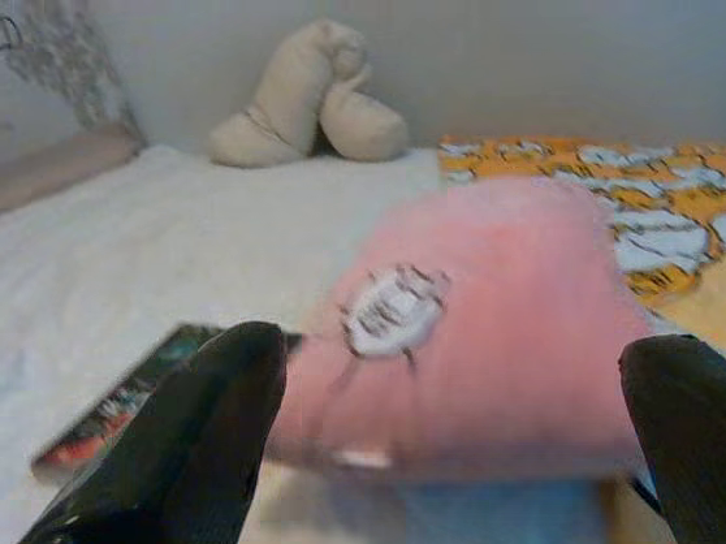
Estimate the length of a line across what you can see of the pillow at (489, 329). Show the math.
Physical size ≈ 19.8 cm
Endpoints: (312, 329), (648, 329)
Size in the image = 648 − 312 = 336 px
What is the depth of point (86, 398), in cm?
45.3
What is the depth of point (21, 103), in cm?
104.9
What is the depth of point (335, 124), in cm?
121.9
